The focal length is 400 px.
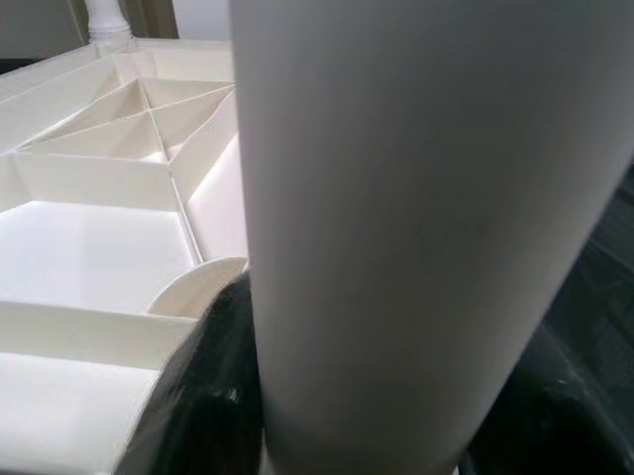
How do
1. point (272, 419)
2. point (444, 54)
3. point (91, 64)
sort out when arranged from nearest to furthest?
1. point (444, 54)
2. point (272, 419)
3. point (91, 64)

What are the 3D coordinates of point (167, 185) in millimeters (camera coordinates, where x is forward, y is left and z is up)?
(234, 87, 27)

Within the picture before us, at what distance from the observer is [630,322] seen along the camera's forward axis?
16.8 cm

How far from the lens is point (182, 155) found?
0.257 m

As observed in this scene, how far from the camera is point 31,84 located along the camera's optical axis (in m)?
0.354

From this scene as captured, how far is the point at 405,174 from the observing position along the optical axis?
0.153 ft

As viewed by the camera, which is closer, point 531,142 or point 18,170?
point 531,142

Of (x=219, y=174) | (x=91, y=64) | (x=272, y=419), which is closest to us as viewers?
(x=272, y=419)

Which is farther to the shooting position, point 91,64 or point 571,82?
point 91,64

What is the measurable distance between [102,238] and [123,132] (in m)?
0.093

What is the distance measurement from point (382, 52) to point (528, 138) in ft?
0.061

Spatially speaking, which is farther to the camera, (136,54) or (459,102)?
(136,54)

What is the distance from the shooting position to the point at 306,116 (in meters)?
0.046

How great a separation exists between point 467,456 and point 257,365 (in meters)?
0.035

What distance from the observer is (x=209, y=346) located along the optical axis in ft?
0.194

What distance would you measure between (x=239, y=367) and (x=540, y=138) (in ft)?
0.158

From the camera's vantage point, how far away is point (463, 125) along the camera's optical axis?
4.3 centimetres

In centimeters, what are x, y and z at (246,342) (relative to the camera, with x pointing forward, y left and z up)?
(6.0, 1.1, -1.7)

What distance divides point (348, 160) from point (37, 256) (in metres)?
0.218

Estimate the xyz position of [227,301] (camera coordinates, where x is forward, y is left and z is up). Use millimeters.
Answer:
(67, 15, -12)

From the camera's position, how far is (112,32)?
0.436 metres

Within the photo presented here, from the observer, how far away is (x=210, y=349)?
0.192ft

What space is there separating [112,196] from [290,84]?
0.228 metres
